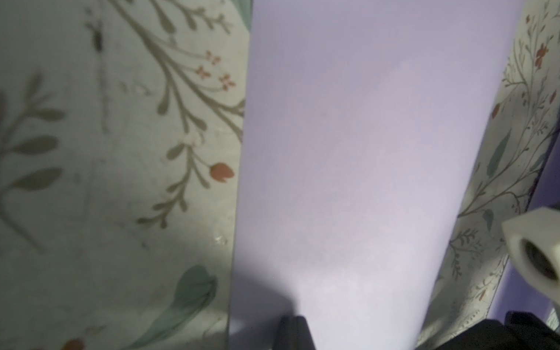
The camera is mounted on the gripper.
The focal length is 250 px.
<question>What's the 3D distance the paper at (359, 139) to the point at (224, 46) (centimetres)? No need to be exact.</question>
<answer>5 centimetres</answer>
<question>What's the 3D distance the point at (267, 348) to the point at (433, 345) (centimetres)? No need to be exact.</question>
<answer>16 centimetres</answer>
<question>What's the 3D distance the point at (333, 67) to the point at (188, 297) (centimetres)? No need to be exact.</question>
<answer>8 centimetres</answer>
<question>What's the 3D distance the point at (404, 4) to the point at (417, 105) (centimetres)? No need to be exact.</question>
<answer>3 centimetres</answer>
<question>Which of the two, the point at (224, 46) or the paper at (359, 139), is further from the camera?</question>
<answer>the paper at (359, 139)</answer>
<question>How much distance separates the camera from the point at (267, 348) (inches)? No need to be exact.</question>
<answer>4 inches</answer>
